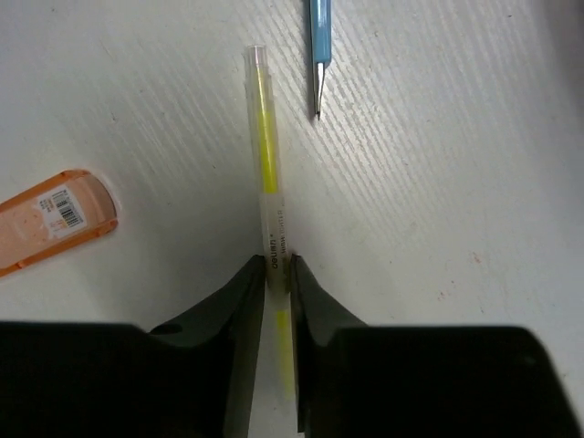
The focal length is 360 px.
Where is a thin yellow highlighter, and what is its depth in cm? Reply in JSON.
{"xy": [258, 81], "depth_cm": 13.3}
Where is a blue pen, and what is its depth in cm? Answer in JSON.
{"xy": [323, 36], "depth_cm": 12.0}
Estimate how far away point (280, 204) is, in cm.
14.3
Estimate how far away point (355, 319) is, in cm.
8.5
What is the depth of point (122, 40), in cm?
12.8
